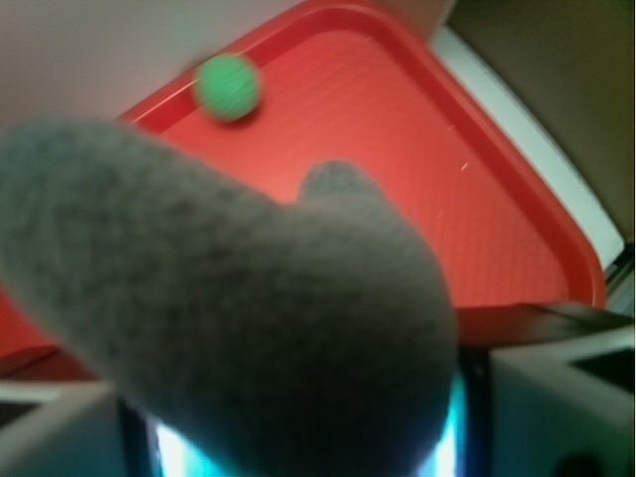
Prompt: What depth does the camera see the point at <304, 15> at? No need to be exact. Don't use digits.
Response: Twenty-three centimetres

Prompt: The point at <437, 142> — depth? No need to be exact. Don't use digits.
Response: Twenty-three centimetres

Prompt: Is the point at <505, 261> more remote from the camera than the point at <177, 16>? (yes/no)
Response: Yes

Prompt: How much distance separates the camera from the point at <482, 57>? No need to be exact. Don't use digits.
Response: Twenty-four centimetres

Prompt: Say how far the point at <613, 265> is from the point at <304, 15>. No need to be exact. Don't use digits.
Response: Twenty-nine centimetres

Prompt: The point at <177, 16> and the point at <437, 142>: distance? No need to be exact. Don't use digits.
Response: Nineteen centimetres

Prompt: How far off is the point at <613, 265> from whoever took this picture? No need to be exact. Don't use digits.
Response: Twenty-three centimetres

